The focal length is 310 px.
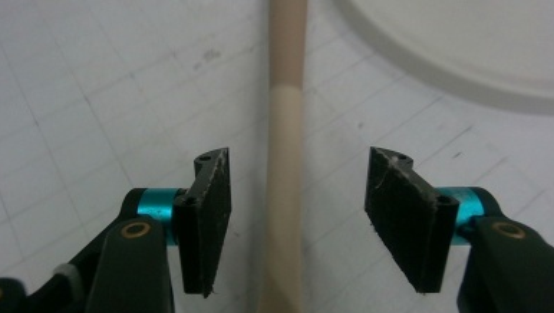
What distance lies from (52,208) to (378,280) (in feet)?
0.443

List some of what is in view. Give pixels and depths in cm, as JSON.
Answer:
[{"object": "long pale wooden utensil handle", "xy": [284, 132], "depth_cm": 13.9}, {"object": "pole stand", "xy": [465, 38], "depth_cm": 15.8}]

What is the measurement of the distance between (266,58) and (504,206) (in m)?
0.128

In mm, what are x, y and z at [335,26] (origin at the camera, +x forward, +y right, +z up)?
(173, 32, 71)

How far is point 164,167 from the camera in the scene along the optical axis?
0.445 ft

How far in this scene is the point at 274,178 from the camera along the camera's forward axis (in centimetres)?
13.0

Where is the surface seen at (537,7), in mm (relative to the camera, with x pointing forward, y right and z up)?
(167, 135, 77)

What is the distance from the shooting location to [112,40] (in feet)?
0.540

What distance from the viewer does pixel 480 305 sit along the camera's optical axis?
0.061 meters

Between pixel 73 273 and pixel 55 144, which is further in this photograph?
pixel 55 144

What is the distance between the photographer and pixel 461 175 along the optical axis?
13.9 cm

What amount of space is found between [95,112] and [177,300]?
9.5 cm

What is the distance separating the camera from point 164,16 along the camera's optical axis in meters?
0.173

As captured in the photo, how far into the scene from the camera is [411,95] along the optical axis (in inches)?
6.13

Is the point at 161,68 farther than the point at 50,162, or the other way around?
the point at 161,68

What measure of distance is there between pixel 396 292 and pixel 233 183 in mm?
77

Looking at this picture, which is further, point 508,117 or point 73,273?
point 508,117

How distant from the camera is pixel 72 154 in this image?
0.137 meters
